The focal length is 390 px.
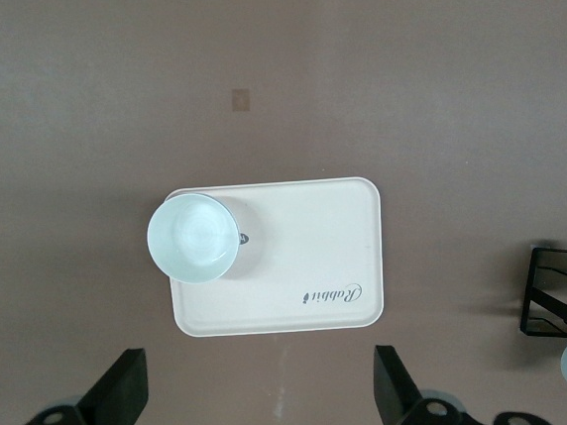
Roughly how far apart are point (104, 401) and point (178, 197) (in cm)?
39.9

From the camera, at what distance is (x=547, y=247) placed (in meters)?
0.548

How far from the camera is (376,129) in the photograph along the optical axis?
20.90 inches

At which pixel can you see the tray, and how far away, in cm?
(303, 256), 55.8 cm

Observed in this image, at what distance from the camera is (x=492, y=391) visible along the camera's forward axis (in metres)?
0.583

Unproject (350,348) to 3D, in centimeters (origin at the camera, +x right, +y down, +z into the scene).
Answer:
(10.1, 20.5, 57.8)

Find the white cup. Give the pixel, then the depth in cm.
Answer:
(195, 236), 54.4 cm

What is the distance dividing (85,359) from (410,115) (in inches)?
23.78

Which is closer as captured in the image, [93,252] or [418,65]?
[418,65]

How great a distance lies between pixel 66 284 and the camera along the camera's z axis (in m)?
0.574

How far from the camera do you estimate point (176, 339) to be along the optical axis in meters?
0.583

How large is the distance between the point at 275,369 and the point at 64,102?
49.4 centimetres

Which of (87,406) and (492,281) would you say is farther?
(492,281)

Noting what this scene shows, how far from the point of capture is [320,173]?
1.778 feet

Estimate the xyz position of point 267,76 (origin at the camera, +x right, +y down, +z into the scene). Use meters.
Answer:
(-0.022, -0.186, 0.524)

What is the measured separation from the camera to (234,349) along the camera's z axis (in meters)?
0.583

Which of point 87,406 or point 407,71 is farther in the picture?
point 407,71

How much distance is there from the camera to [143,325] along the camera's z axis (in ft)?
1.906

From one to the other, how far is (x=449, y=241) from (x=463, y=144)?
13.9 cm
